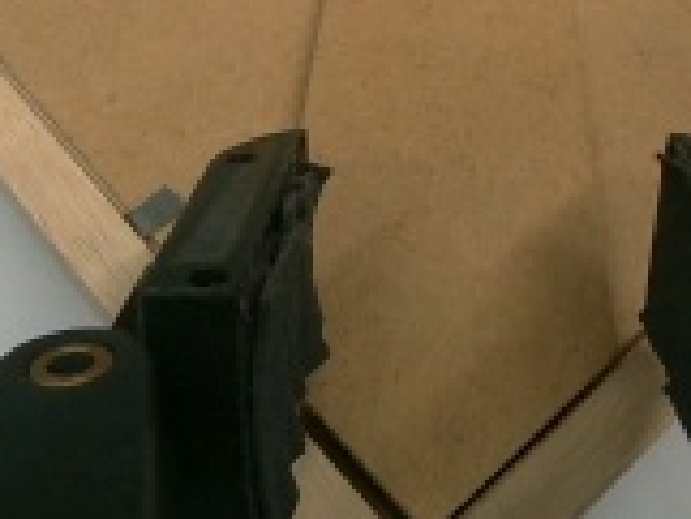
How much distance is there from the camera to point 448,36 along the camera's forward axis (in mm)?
133

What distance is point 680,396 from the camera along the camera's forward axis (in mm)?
89

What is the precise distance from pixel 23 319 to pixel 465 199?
0.073 m

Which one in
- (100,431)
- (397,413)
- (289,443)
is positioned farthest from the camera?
(397,413)

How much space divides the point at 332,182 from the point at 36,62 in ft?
0.169

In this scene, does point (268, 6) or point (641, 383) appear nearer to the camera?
point (641, 383)

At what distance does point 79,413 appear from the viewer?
0.065 m

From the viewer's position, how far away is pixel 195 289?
0.071 m

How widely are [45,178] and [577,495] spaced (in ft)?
0.253

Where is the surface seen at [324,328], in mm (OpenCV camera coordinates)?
(-2, 8, 109)

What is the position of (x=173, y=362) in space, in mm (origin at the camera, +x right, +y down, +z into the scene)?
(-13, 8, 73)

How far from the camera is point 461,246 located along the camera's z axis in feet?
0.388

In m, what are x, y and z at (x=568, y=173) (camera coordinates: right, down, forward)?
(0.030, -0.011, 0.121)

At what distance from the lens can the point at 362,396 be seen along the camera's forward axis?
0.360ft

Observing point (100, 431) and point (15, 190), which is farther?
point (15, 190)

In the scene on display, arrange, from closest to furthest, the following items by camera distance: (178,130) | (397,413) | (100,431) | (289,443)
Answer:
1. (100,431)
2. (289,443)
3. (397,413)
4. (178,130)

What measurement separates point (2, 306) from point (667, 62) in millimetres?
108

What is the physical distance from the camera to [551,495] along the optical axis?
0.105 meters

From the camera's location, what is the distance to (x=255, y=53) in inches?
5.35

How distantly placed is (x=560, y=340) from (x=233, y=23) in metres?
0.068

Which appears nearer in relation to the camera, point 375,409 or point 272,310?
point 272,310

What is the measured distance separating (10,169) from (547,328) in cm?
7.2

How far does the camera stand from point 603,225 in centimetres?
11.4
